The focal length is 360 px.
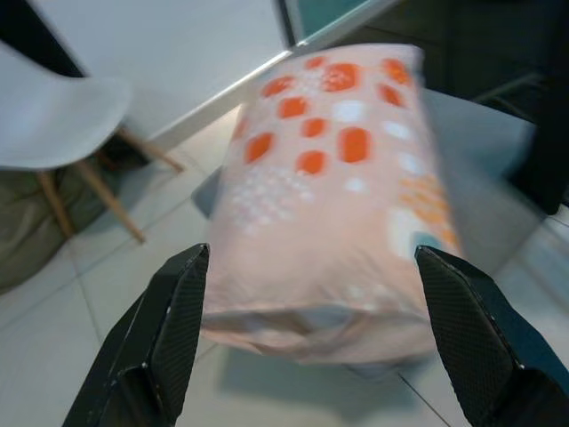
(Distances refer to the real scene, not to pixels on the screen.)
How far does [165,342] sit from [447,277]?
0.071 metres

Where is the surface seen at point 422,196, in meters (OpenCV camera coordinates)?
(0.191, -0.017, 0.483)

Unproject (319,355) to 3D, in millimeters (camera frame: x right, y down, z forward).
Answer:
(53, 201, 492)

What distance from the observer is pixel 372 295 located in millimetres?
420

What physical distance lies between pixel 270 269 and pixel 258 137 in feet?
0.839

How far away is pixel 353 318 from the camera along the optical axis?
1.423 feet

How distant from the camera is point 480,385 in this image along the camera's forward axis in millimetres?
77

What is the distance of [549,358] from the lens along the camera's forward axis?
0.220 ft

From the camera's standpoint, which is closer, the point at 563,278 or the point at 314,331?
the point at 314,331

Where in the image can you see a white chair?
[53,116]

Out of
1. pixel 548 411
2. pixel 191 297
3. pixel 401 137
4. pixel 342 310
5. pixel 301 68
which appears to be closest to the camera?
pixel 548 411

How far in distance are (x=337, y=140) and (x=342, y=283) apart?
23.2 cm

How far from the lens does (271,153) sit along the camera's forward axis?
0.578m

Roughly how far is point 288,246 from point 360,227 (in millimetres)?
95

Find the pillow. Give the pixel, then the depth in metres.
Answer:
(329, 177), 0.506 metres

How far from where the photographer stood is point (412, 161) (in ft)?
1.752

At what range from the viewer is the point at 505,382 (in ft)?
0.229

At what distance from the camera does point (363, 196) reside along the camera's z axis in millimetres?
472

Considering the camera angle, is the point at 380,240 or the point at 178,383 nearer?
the point at 178,383
